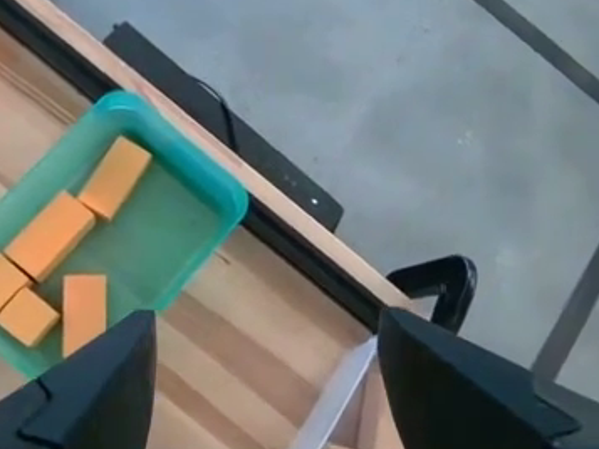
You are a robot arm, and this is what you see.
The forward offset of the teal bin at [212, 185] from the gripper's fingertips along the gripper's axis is 29.3 centimetres.
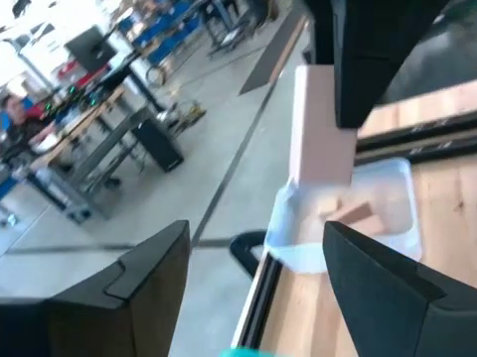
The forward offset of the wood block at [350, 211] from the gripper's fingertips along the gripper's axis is 31.0 centimetres.
